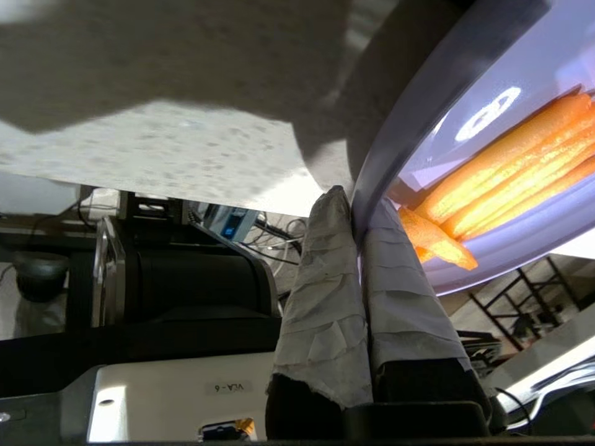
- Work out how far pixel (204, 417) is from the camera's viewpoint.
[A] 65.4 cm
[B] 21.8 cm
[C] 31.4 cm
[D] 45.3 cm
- C
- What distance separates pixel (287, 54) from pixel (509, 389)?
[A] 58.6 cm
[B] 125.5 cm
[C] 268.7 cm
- A
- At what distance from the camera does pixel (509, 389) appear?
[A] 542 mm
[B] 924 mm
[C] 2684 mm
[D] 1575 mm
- A
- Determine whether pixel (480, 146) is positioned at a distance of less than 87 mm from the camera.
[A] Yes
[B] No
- B
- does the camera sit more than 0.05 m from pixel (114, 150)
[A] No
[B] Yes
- B
